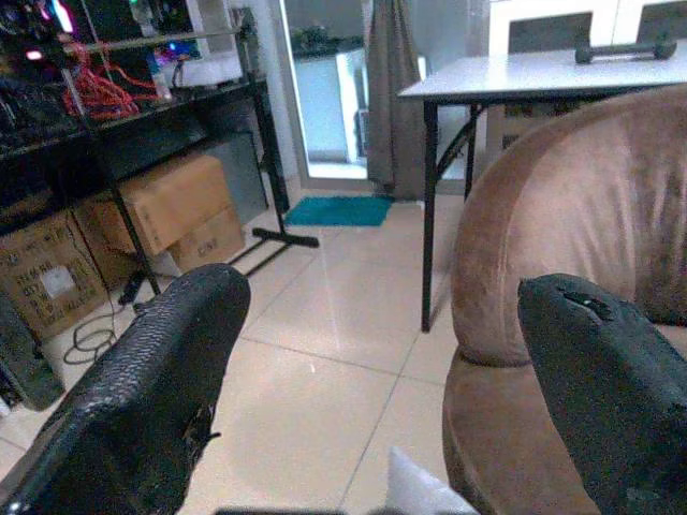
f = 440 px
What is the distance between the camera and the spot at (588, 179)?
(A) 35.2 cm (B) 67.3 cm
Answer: B
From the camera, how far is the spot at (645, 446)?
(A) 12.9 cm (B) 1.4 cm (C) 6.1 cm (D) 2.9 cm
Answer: C
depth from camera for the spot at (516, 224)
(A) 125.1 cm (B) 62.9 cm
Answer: B
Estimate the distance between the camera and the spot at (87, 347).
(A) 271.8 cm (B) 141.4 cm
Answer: B
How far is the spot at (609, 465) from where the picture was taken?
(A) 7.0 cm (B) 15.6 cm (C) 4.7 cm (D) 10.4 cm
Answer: A
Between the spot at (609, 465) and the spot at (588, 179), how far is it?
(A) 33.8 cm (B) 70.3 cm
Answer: B
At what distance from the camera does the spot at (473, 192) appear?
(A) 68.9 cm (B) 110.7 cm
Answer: A
